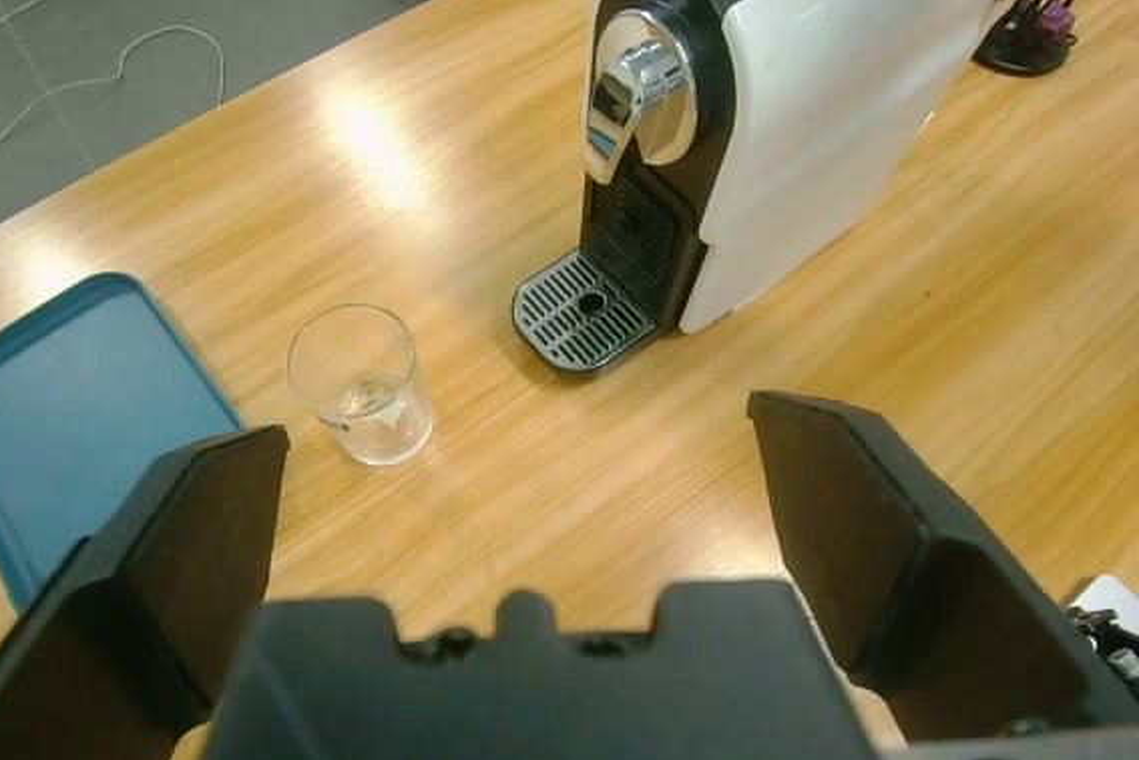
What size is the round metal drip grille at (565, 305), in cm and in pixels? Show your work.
Real span ≈ 8.1 cm
Endpoints: (536, 276), (617, 357)
Span in the image = sqrt((617 - 536)^2 + (357 - 276)^2) = 115 px
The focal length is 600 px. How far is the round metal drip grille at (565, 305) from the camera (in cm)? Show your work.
Depth = focal length * real span / span in the image = 600 * 8.1 / 115 = 42.3 cm
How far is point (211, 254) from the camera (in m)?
0.458
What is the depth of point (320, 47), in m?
1.588
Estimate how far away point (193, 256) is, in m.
0.458
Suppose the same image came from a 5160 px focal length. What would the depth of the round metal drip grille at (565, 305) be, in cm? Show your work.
Depth = focal length * real span / span in the image = 5160 * 8.1 / 115 = 363.4 cm
